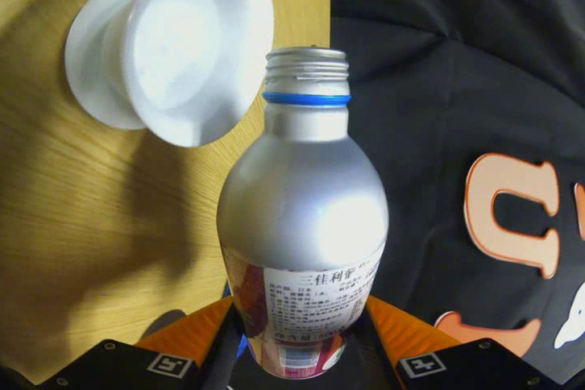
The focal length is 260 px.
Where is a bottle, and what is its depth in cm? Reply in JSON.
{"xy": [302, 201], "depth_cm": 7.3}
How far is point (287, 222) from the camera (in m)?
0.072
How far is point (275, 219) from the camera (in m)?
0.073
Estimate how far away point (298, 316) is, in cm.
8.6
